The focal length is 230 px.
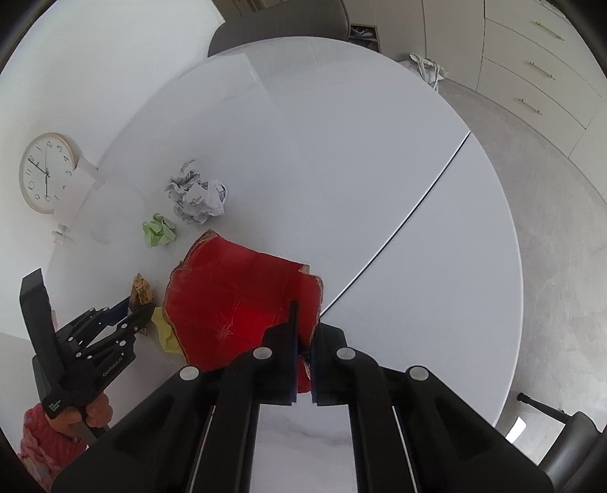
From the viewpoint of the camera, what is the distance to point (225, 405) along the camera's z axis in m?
0.05

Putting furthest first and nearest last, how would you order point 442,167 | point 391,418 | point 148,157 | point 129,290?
point 148,157 > point 129,290 > point 442,167 > point 391,418

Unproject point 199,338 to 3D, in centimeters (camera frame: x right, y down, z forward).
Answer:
(-5.8, 4.9, 11.5)

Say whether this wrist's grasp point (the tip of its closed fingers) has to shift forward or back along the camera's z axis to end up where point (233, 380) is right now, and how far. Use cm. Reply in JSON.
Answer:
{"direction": "back", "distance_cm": 6.6}

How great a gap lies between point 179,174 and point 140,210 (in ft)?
0.52

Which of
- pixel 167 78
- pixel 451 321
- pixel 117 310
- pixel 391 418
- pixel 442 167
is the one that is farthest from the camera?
pixel 167 78

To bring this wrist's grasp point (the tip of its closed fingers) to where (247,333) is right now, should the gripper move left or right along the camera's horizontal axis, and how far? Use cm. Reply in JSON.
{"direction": "left", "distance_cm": 3.1}

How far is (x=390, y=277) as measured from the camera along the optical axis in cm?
16.6

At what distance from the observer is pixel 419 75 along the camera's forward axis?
1.09 m

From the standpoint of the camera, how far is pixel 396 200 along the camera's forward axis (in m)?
0.18

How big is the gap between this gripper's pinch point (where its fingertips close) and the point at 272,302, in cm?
2.0

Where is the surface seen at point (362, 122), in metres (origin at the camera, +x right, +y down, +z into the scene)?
(0.065, -0.138, 0.221)

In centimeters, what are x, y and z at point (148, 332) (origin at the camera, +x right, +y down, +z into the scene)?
(-18.4, 9.7, 22.2)

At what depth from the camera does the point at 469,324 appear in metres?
0.14

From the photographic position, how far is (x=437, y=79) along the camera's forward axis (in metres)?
1.04

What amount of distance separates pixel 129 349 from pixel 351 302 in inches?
7.76

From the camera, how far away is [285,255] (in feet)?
0.65

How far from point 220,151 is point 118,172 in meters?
0.36

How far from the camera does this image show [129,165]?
0.40 m

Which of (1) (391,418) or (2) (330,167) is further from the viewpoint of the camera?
(2) (330,167)

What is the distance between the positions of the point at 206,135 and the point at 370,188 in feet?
0.88

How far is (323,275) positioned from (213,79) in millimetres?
515

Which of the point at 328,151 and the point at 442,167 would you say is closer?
the point at 442,167

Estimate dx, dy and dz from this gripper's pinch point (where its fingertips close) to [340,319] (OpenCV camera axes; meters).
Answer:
(0.027, 0.015, 0.039)

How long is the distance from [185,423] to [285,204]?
19.3 centimetres

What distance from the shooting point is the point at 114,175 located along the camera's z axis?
16.42 inches

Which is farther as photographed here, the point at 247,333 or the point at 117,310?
the point at 117,310
